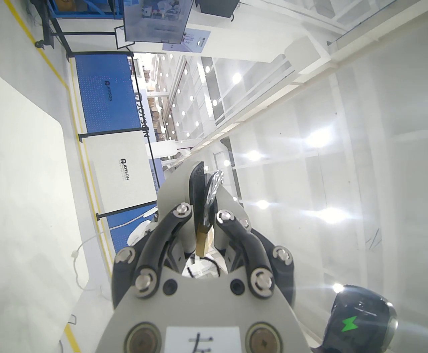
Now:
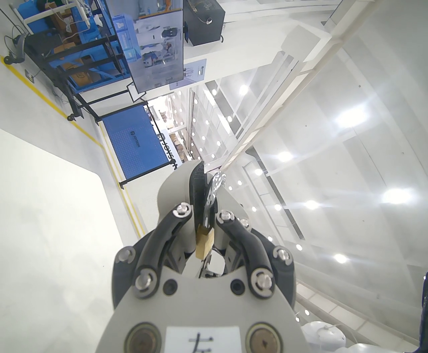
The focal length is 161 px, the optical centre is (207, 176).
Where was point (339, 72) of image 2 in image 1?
[324, 94]
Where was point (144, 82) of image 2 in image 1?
[135, 33]
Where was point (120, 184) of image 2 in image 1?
[79, 136]
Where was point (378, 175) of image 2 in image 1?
[323, 194]
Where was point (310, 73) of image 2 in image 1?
[300, 86]
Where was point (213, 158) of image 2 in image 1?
[188, 137]
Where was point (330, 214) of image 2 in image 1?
[275, 215]
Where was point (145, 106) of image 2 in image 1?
[129, 57]
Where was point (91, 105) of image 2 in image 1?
[66, 36]
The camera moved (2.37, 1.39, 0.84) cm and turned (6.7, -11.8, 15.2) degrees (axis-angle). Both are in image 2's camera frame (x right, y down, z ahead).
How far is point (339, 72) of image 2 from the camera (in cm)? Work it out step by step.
Same point in image 1: (324, 94)
Lens distortion: too large to triangulate
Estimated depth ≈ 505.0 cm
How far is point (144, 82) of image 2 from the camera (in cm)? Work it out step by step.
Same point in image 1: (135, 33)
Lens distortion: too large to triangulate
Estimated depth ≈ 237.5 cm
